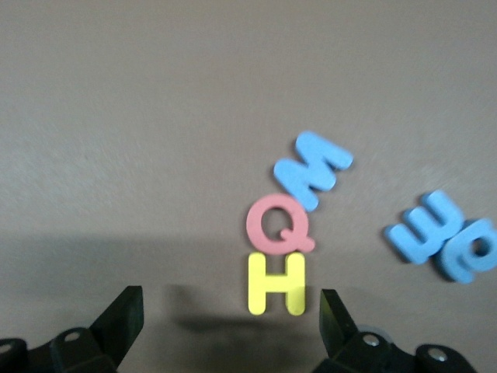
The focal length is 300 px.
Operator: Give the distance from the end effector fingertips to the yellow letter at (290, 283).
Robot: Looks like 3.5 cm.
